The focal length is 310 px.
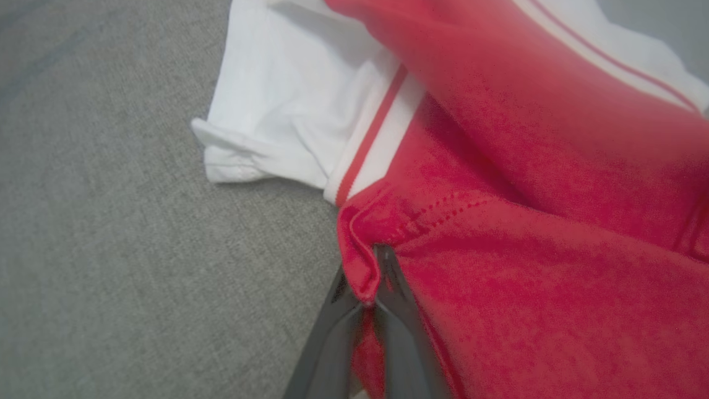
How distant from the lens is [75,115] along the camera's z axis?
0.443 feet

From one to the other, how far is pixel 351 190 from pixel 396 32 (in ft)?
0.159

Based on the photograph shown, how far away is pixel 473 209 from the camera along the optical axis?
0.083 m

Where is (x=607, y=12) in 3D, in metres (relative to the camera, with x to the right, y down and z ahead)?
(0.100, -0.074, 0.120)

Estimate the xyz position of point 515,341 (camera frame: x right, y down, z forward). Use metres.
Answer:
(0.042, 0.037, 0.075)

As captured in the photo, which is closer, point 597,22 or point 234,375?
point 234,375

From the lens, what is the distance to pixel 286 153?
0.105 meters

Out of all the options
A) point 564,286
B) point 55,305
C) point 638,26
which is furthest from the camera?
point 638,26

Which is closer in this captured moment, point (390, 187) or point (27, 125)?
point (390, 187)

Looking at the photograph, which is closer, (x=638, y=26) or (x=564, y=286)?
(x=564, y=286)

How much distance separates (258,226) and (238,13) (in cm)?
10.3

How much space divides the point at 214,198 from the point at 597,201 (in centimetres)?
11.7

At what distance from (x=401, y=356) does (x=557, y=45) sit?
103 mm

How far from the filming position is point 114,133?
12.7 centimetres

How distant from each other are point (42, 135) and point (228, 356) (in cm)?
13.1

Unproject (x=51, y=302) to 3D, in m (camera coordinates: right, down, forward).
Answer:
(-0.101, 0.034, 0.098)

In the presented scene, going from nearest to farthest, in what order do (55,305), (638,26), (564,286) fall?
(564,286), (55,305), (638,26)

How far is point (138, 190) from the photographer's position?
0.372 feet

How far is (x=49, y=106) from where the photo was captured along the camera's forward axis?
0.140 metres

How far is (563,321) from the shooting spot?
75mm

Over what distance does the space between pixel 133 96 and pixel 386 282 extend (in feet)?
0.443

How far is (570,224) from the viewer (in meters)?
0.077

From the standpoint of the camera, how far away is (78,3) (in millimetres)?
179
